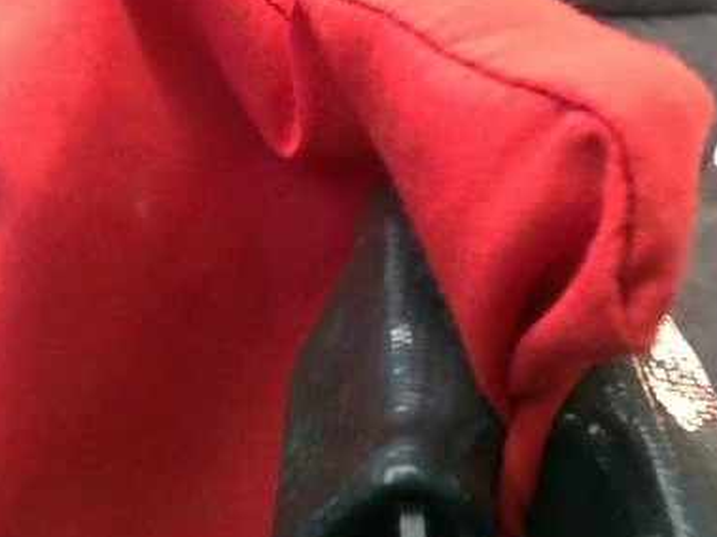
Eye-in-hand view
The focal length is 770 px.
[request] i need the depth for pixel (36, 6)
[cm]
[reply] 8.1 cm or so.
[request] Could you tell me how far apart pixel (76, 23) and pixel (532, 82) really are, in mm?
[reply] 49 mm
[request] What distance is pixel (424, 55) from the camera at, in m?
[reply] 0.059 m or so.
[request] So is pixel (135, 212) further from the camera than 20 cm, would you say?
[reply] No
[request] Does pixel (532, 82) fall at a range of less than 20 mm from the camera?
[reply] No
